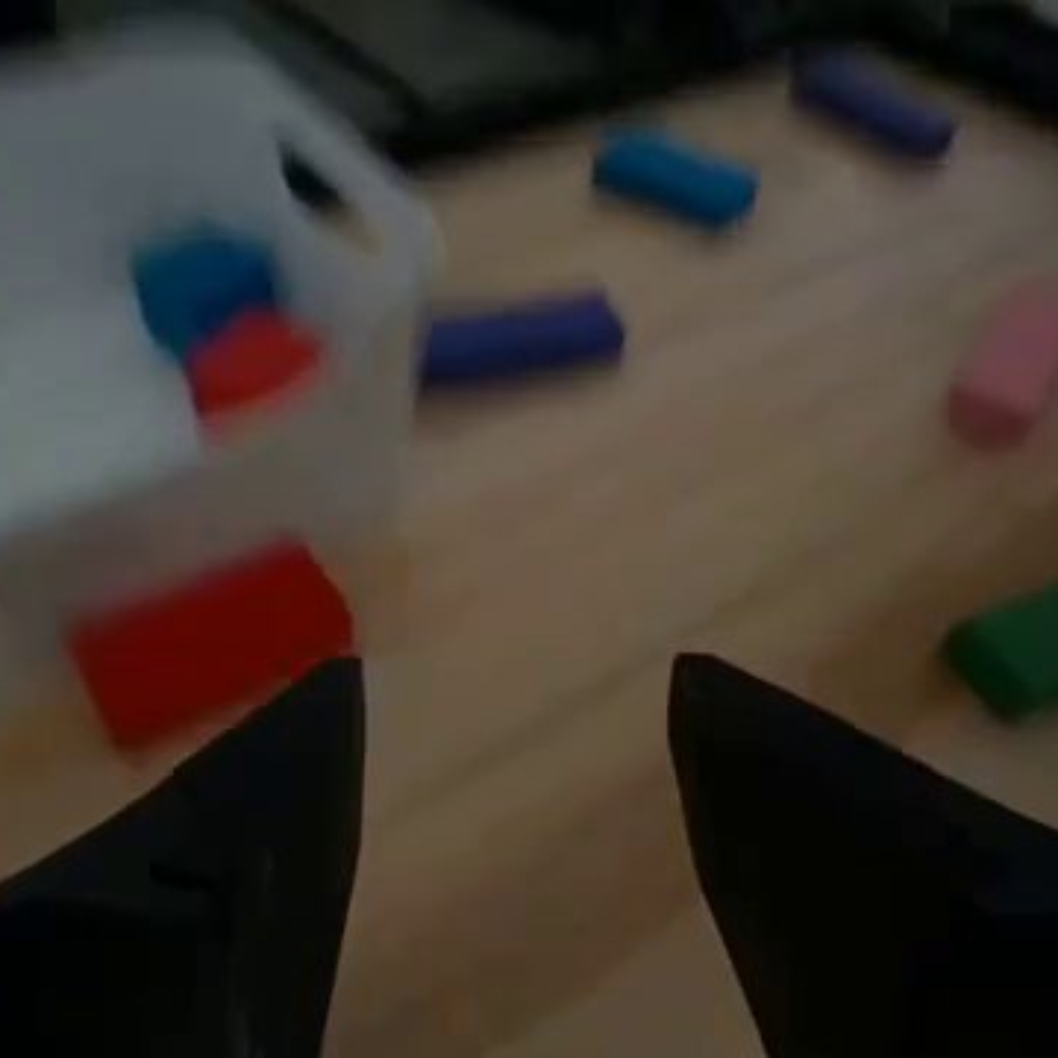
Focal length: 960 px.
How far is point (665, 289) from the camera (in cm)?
34.4
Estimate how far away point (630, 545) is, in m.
0.26
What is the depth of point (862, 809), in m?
0.07
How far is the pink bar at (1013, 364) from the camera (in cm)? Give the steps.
Physical size ≈ 2.8 cm
Opposite edges: (974, 343), (1057, 388)
Size in pixels = sqrt((1057 - 974)^2 + (388 - 343)^2) = 94 px
Distance from the camera = focal length * physical size / size in pixels = 960 * 2.8 / 94 = 28.6 cm
